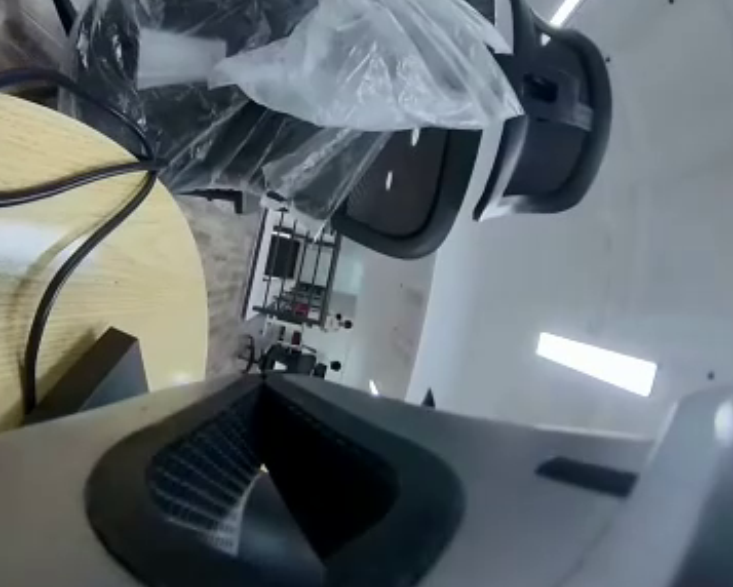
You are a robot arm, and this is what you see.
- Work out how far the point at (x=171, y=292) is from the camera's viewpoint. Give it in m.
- roughly 0.265m
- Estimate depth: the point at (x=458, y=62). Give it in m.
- roughly 0.305m
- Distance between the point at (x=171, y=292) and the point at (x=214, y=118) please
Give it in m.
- roughly 0.333m
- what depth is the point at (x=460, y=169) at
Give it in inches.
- roughly 17.2in
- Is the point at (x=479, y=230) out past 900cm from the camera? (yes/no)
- no
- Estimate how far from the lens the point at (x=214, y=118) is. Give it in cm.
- roughly 41.1cm
